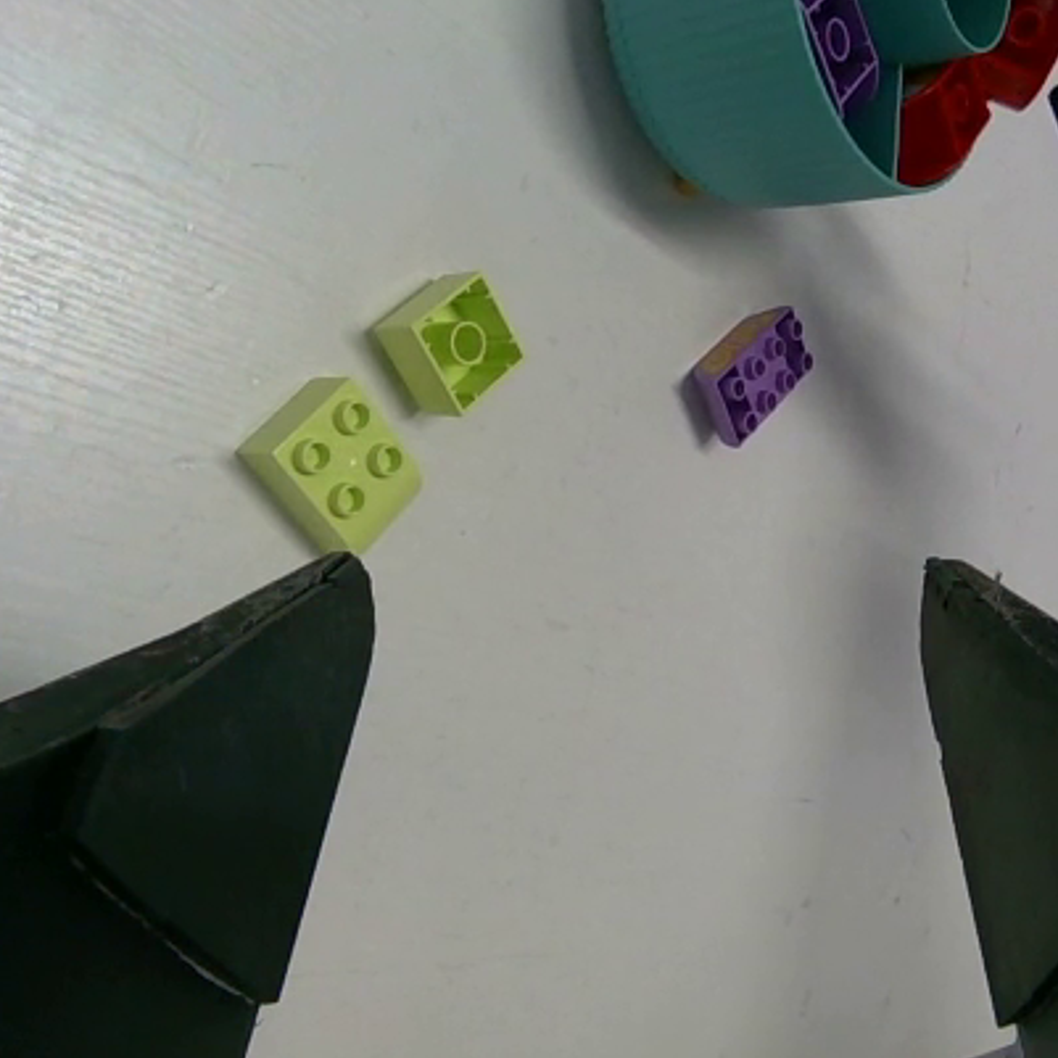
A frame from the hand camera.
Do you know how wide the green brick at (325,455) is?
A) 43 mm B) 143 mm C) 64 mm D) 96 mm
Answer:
A
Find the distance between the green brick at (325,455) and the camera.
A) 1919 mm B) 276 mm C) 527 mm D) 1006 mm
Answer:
B
